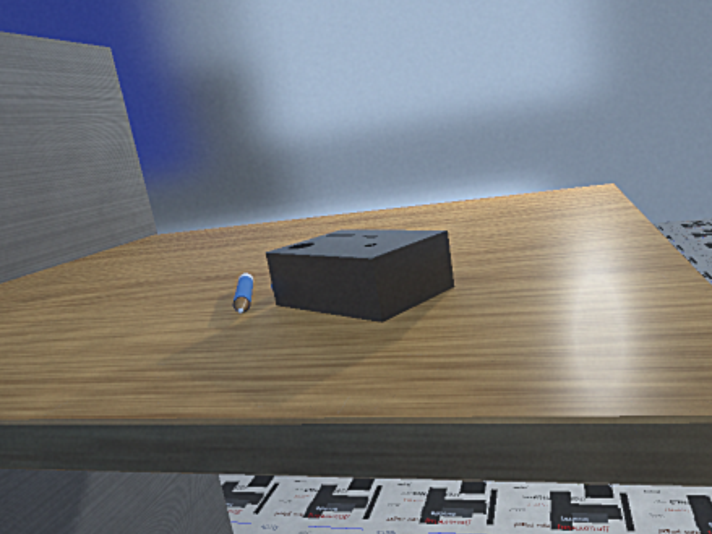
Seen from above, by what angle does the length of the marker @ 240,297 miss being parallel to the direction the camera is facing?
Approximately 6°.

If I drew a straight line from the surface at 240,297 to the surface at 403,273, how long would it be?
Approximately 13 cm.

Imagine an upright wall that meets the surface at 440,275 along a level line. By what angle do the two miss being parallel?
Approximately 0°.

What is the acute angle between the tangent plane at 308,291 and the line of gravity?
Approximately 0°.

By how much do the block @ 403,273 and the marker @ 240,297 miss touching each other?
Approximately 2 cm.

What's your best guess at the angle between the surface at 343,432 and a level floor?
Approximately 89°.

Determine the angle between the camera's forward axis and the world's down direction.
Approximately 78°.

